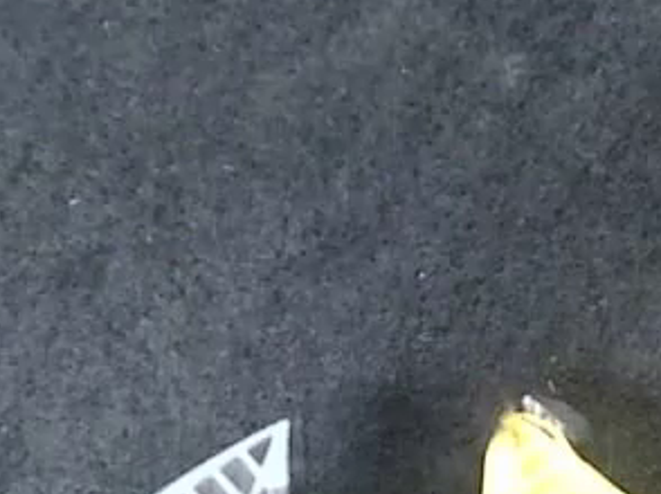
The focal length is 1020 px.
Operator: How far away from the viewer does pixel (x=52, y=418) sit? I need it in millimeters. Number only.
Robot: 137
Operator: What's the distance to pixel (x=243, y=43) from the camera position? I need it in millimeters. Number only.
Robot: 132
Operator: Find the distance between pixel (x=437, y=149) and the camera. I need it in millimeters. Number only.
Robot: 130
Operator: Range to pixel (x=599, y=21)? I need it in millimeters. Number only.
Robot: 127
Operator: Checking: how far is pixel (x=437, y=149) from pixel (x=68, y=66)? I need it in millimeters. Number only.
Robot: 49
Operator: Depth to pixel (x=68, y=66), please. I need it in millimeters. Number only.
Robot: 135
